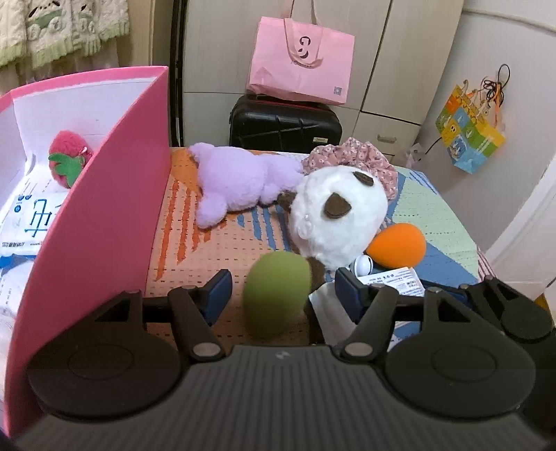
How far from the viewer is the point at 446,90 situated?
84.6 centimetres

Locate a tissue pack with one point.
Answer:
(31, 211)

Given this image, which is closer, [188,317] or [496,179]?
[188,317]

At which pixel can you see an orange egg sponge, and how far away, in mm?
[399,244], 184 mm

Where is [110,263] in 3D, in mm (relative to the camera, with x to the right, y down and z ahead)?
(-76, 22, 96)

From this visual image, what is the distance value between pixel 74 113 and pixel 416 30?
3.531ft

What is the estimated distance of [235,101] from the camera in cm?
87.2

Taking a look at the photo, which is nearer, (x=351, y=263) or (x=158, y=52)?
(x=351, y=263)

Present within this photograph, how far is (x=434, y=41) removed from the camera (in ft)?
2.398

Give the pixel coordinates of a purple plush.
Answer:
(236, 180)

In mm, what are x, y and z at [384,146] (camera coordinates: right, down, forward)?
(472, -309, 1093)

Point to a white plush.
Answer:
(338, 215)

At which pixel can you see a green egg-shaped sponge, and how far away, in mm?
[276, 295], 139 mm

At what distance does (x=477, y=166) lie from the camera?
67.1 cm

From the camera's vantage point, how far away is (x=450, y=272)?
21.2cm

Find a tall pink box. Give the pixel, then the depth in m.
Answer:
[104, 207], 0.090 m

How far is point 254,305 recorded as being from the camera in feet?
0.467

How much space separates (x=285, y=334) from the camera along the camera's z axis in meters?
0.152

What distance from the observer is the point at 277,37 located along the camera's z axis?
0.658m

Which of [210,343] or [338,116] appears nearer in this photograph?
[210,343]

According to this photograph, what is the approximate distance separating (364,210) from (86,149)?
24.2cm

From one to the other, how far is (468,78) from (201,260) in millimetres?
1103

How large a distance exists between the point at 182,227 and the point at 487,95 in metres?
0.947
